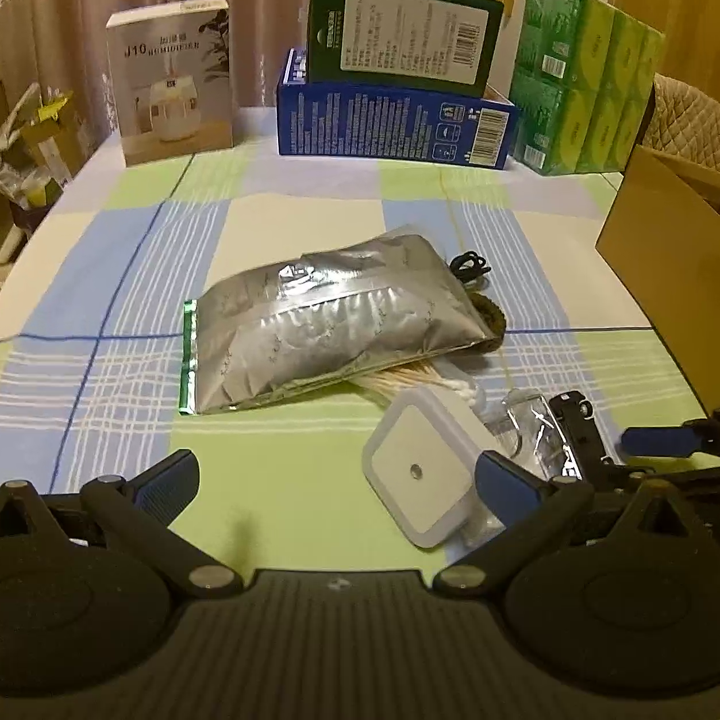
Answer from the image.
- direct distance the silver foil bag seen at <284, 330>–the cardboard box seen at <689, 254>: 33 centimeters
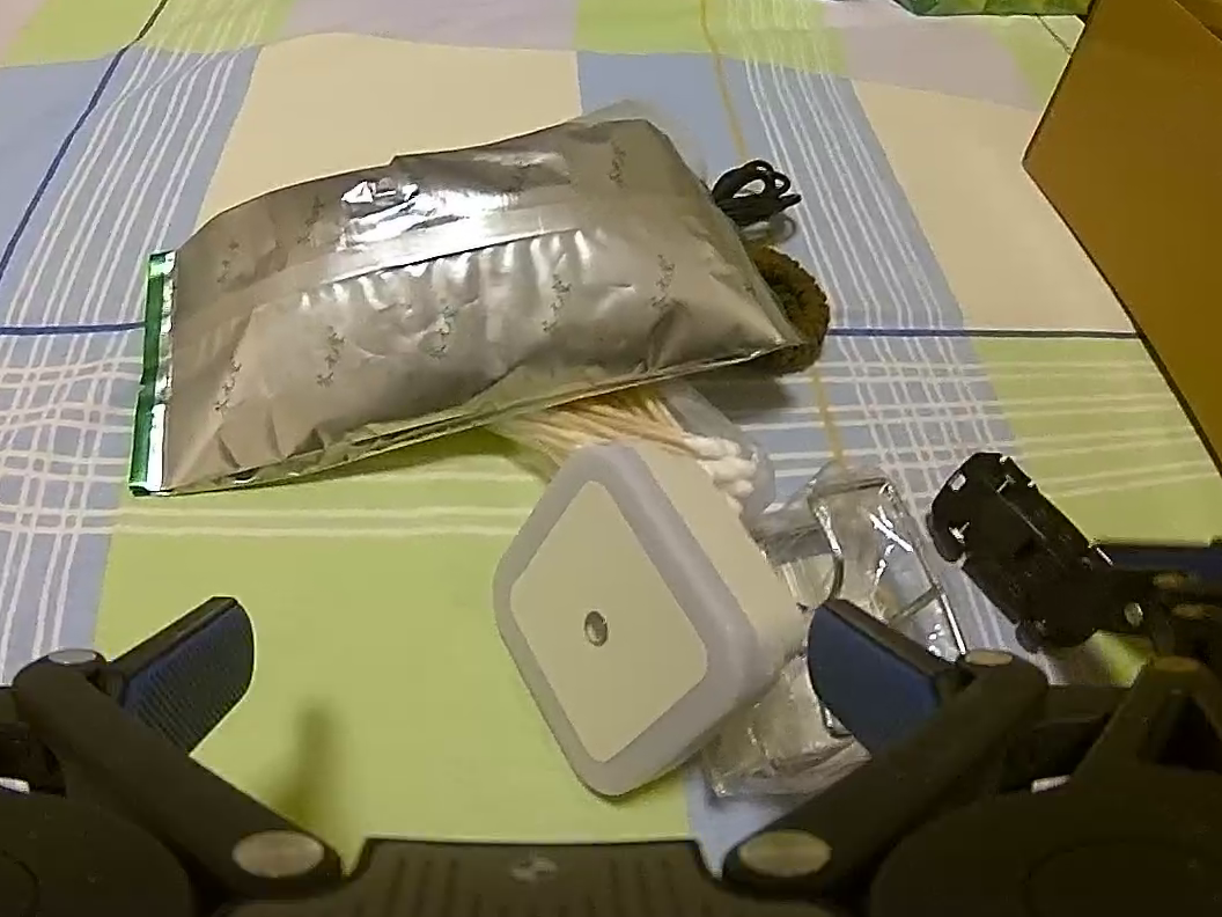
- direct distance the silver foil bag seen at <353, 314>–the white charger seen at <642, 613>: 11 centimeters
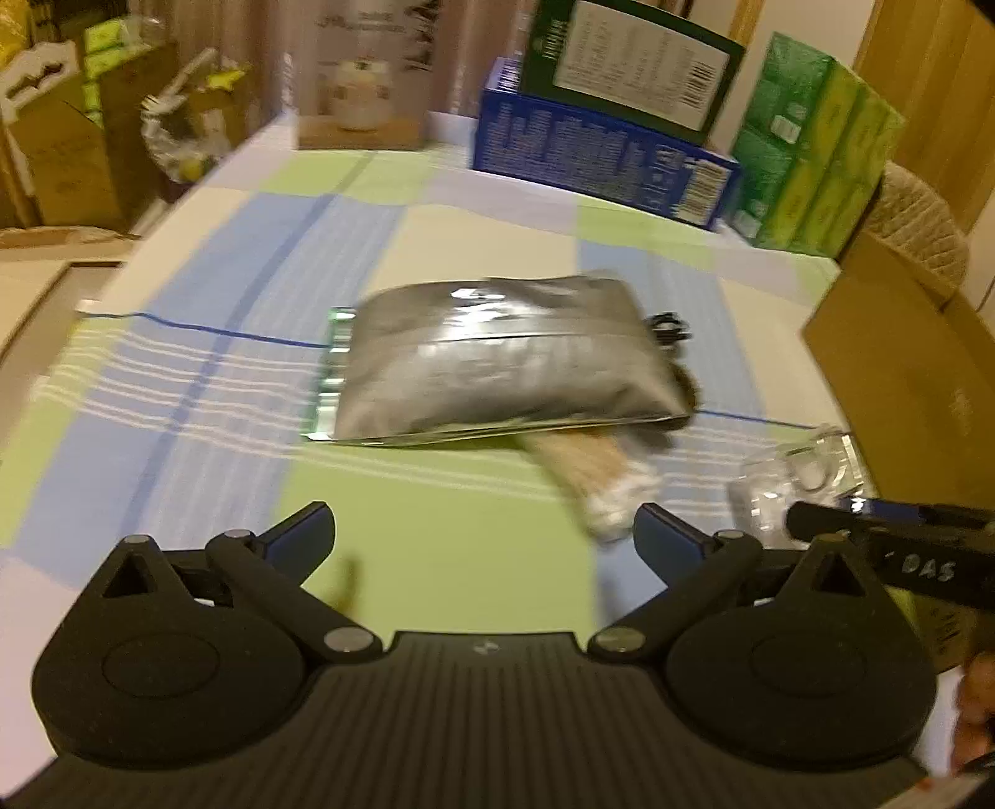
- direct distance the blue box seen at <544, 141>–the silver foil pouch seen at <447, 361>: 31 centimeters
